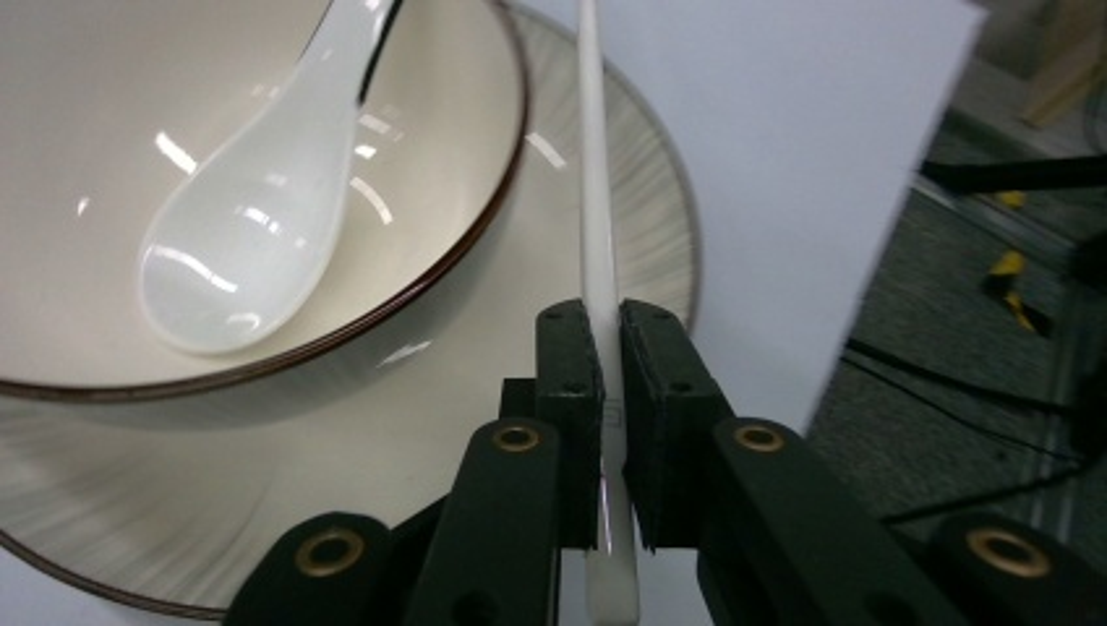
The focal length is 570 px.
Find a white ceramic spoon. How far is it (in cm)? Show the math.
Position in the image: (246, 220)
Endpoints: (237, 137), (339, 222)
Apparent size = sqrt((339 - 237)^2 + (222 - 137)^2) = 133 px
Physical size: about 3.2 cm
Distance from the camera = focal length * physical size / apparent size = 570 * 3.2 / 133 = 13.7 cm
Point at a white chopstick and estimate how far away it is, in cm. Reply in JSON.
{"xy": [593, 196], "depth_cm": 13.2}
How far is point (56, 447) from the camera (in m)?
0.11
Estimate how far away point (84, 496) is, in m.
0.11
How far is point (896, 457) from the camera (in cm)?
92.1
